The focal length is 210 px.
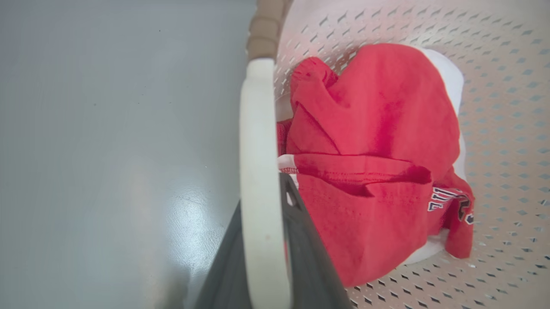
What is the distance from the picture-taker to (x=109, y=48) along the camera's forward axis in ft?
0.710
